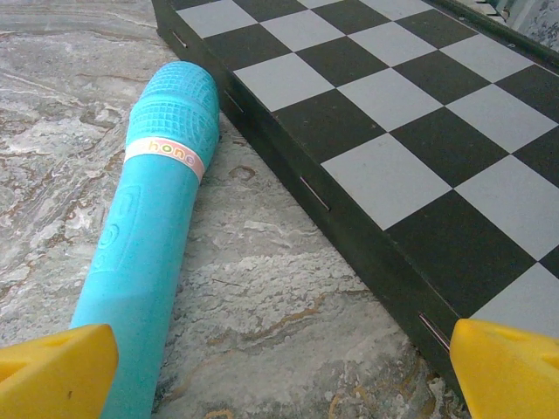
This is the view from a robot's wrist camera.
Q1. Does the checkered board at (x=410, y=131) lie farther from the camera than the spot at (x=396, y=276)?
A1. yes

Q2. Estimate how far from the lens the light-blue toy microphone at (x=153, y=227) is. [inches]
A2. 5.2 in

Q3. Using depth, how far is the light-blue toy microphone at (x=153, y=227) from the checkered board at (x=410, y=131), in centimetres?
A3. 12.4 cm

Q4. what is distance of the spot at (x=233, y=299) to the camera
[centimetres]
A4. 15.1 cm

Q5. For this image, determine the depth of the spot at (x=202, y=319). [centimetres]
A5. 14.5 cm

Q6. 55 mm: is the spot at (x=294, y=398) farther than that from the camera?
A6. yes

